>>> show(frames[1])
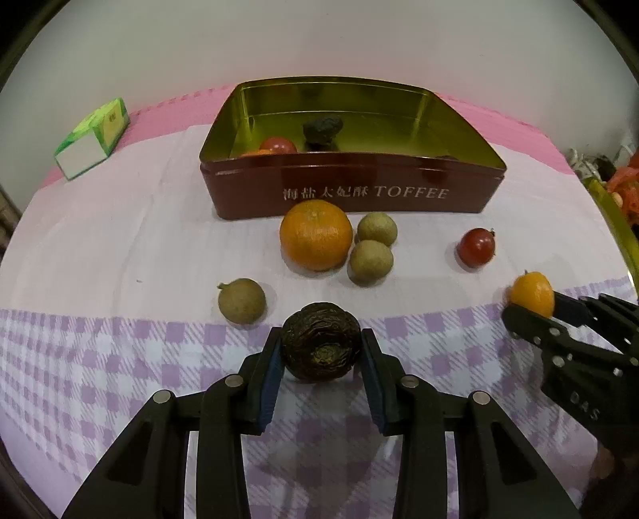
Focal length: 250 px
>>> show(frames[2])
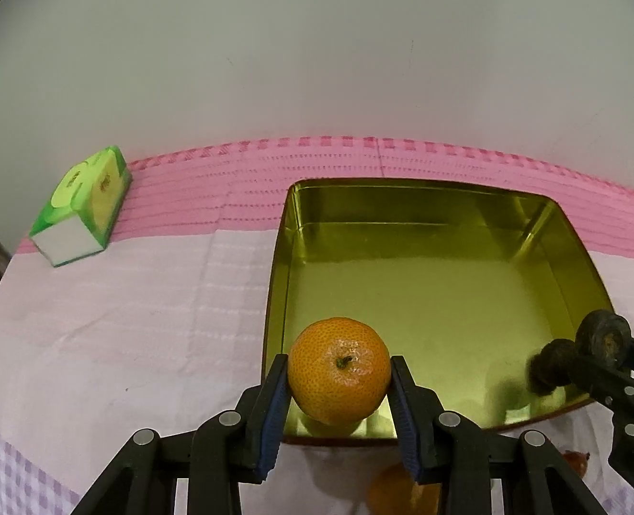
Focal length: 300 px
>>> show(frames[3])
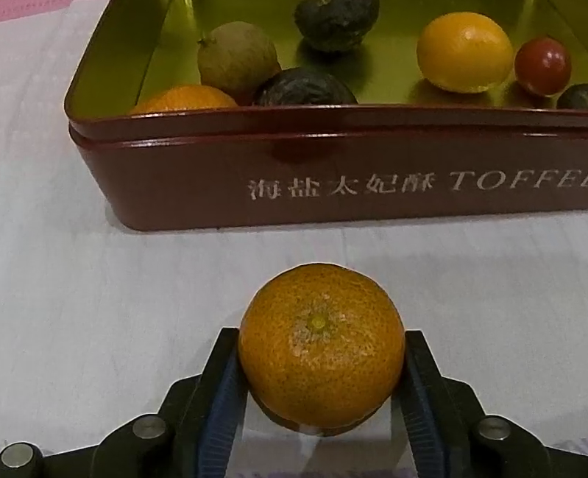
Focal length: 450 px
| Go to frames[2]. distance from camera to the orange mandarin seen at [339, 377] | 9.4 centimetres |
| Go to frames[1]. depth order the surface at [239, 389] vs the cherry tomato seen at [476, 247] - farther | the cherry tomato seen at [476, 247] |
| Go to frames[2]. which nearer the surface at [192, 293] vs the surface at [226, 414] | the surface at [226, 414] |
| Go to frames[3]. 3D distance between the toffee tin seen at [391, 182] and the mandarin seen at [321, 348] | 6.0 centimetres |
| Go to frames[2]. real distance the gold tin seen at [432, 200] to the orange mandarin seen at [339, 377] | 18.1 centimetres |
